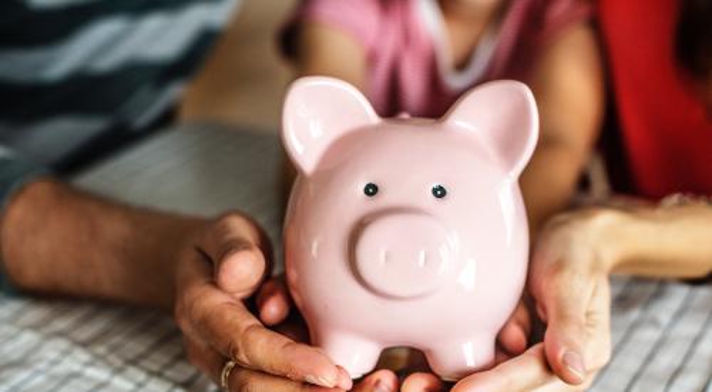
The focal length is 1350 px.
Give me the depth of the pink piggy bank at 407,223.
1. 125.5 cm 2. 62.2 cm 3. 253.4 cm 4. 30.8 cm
2.
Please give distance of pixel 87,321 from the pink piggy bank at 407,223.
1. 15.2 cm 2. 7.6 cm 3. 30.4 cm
3.
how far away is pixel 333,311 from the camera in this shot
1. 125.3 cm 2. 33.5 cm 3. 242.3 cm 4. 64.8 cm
4.
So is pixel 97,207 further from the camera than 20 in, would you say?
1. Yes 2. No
1.
